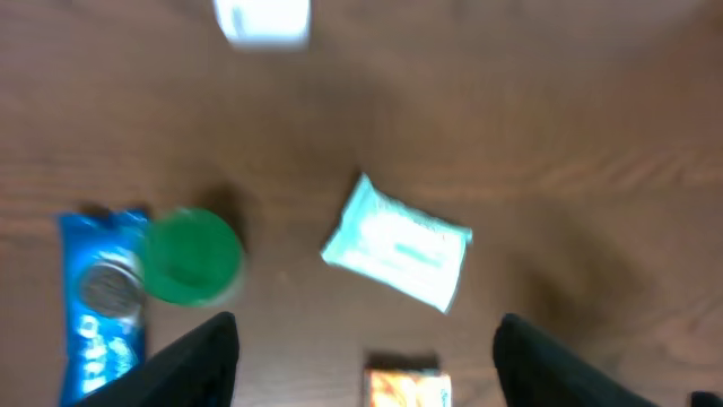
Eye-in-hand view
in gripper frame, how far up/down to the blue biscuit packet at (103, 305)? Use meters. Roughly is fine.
The gripper's vertical error to the blue biscuit packet at (103, 305), expressed in its own frame, is 0.12 metres down.
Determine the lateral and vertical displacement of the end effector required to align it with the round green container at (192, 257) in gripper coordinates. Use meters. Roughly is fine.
Aligning the claw with the round green container at (192, 257) in the gripper's own frame takes 0.12 metres to the left and 0.07 metres down.
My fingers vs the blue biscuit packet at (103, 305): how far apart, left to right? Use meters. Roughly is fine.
Maybe 0.20 metres to the left.
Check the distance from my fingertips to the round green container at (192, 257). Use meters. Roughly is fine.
I'd put it at 0.19 metres.
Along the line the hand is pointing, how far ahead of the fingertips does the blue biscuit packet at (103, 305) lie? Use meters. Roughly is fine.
The blue biscuit packet at (103, 305) is 0.14 metres ahead.
